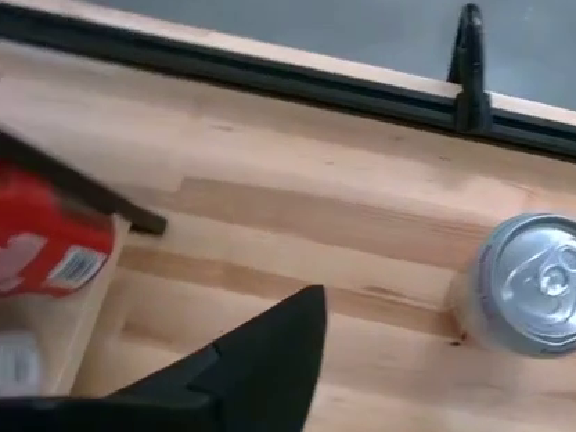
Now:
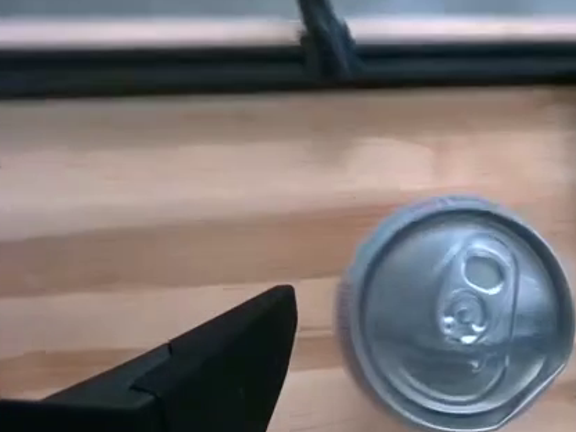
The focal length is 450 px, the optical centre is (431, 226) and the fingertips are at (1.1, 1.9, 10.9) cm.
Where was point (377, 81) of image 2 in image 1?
[499, 139]
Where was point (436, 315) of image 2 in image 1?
[538, 274]
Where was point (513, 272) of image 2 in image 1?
out of view
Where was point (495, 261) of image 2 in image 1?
out of view
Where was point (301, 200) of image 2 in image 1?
[425, 206]
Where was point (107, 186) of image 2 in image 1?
[297, 161]
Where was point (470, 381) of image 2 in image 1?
[549, 316]
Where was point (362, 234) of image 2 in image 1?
[461, 241]
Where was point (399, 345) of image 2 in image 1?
[513, 285]
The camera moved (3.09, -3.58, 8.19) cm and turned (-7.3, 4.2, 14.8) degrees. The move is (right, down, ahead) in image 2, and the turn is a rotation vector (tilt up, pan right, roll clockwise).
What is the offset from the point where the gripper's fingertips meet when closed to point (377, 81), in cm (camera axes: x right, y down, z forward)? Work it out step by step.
Same point in image 1: (499, 139)
Lens distortion: small
With the camera's turn undone = (499, 139) rotated by (7.3, -4.2, -14.8) degrees = (435, 68)
Shift in x = 435 - 377 = 58 px
Pixels from centre = 435 - 431 = 4 px
Depth = (focal length * move right - pixels from centre * move ahead) / shift = (450 * 3.09 - 4 * 8.19) / 58 = (1390.5 - 32.76) / 58 = 1357.74 / 58 = 23.4 cm
Right of the camera = (x - centre x) * depth / focal length = (377 - 431) * 23.4 / 450 = -2.8 cm
Down from the camera = (y - centre y) * depth / focal length = (81 - 226) * 23.4 / 450 = -7.5 cm
From the fingertips = (right, down, depth) - fingertips = (-2.8, -7.5, 23.4) - (1.1, 1.9, 10.9) = (-3.9, -9.4, 12.5) cm
Between the fingers? no
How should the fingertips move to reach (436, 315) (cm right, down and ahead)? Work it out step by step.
Same point in image 1: (538, 274)
Lens distortion: small
With the camera's turn undone = (538, 274) rotated by (7.3, -4.2, -14.8) degrees = (505, 193)
Shift in y = 193 - 315 = -122 px
Pixels from centre = 193 - 226 = -33 px
Depth = (focal length * move down - pixels from centre * move ahead) / shift = (450 * (-3.58) - (-33) * 8.19) / (-122) = (-1611 - (-270.27)) / (-122) = -1340.73 / (-122) = 11.0 cm
Right of the camera = (x - centre x) * depth / focal length = (436 - 431) * 11.0 / 450 = 0.1 cm
Down from the camera = (y - centre y) * depth / focal length = (315 - 226) * 11.0 / 450 = 2.2 cm
From the fingertips = (right, down, depth) - fingertips = (0.1, 2.2, 11.0) - (1.1, 1.9, 10.9) = (-1.0, 0.3, 0.1) cm
Between the fingers? yes
